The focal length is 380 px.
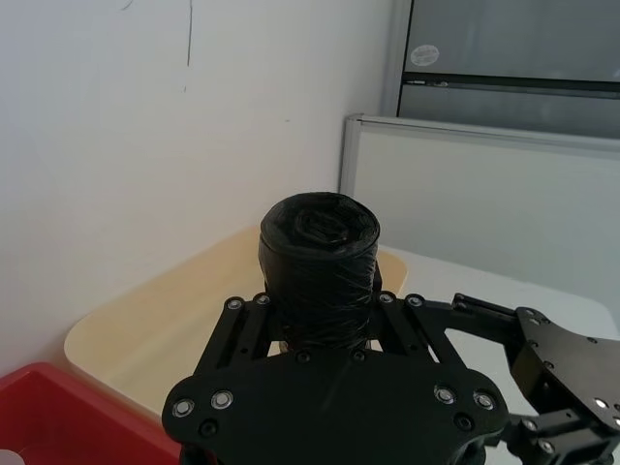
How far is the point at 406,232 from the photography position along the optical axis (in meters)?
0.882

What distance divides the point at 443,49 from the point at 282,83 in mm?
611

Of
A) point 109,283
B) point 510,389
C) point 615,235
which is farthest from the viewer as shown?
point 615,235

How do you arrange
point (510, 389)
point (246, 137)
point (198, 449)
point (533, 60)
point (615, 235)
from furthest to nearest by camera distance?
point (533, 60) > point (615, 235) > point (246, 137) > point (510, 389) > point (198, 449)

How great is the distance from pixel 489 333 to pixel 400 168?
658 millimetres

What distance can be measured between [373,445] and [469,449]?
0.026 m

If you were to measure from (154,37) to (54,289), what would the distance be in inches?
9.97

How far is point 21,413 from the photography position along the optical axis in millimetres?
291

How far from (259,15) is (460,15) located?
0.693 metres

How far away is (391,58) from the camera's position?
1.036 m

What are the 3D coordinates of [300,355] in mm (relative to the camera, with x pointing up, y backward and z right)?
(-40, -127, -3)

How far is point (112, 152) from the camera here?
35.9 centimetres

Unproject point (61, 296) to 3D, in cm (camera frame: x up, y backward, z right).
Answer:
(-5.7, -33.9, -22.2)

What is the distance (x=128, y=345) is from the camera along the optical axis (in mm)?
407

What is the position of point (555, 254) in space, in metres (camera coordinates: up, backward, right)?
(-0.042, -0.772, 0.504)

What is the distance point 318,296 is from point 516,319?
148mm

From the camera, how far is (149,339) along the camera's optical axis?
0.437 meters

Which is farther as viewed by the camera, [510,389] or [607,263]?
[607,263]

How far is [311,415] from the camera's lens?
0.339 ft

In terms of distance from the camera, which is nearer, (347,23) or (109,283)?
(109,283)

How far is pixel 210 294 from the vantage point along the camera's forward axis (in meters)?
0.536

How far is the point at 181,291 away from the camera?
48.7 cm
